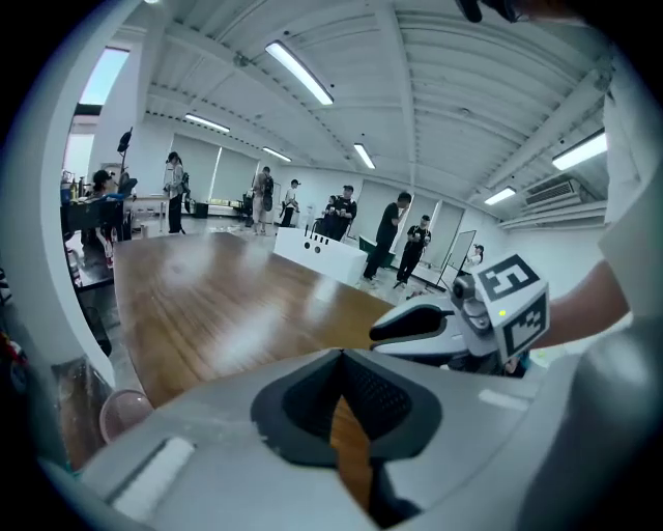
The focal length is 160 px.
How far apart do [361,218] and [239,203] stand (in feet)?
14.843

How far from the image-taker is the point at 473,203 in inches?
131.77

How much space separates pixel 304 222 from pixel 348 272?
4078 mm

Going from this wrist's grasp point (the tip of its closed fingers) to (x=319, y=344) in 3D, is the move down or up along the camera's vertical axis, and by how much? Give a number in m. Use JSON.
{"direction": "down", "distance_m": 0.094}

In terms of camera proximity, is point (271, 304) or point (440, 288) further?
point (440, 288)

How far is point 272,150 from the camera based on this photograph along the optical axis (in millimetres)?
3892

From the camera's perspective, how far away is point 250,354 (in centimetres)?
22.0

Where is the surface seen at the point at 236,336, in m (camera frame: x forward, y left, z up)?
(0.241, 0.177, -0.119)

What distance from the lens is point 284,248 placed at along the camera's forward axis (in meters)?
2.503

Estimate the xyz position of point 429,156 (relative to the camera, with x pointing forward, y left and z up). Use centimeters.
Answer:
(255.3, -193.6, 237.2)

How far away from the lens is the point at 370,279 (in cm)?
325.0

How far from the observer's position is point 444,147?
6.819ft

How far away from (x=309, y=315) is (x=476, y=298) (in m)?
0.327

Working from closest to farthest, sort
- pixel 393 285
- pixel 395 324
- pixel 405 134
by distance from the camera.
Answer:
pixel 395 324, pixel 405 134, pixel 393 285

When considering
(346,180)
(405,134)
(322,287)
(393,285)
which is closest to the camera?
(322,287)

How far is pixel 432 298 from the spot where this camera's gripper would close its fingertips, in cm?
15.0

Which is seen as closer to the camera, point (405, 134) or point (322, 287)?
point (322, 287)

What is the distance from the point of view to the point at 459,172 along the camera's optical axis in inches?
102.29

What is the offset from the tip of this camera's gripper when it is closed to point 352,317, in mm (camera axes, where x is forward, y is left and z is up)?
(304, -37, -76)

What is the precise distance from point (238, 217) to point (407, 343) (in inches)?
259.37

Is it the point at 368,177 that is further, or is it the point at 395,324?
the point at 368,177

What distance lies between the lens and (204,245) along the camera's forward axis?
545mm

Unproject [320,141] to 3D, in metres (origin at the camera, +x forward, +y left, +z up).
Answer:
(3.357, 0.396, 3.301)

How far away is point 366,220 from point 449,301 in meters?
4.981

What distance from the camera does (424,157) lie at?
104.98 inches

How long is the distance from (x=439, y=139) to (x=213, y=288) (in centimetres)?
347.4

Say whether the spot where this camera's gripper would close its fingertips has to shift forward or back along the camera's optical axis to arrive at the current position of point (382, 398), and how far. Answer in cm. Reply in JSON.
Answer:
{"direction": "back", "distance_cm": 3.5}
